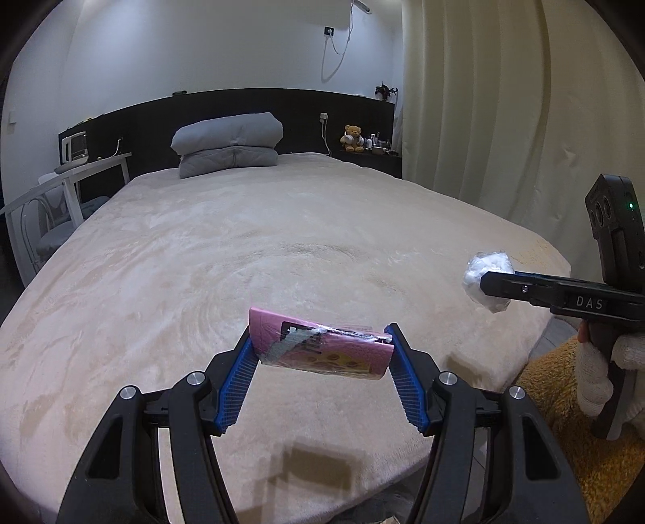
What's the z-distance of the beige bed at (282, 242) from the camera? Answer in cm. Somewhere near 45.8 cm.
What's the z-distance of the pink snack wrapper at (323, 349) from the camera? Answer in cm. Somewhere near 9.2 cm.
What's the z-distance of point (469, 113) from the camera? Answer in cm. Somewhere near 128.8 cm.
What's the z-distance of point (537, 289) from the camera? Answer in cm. Somewhere near 13.0 cm.
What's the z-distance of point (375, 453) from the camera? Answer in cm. Somewhere near 17.1 cm.
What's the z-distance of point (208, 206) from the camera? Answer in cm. Somewhere near 65.3 cm.
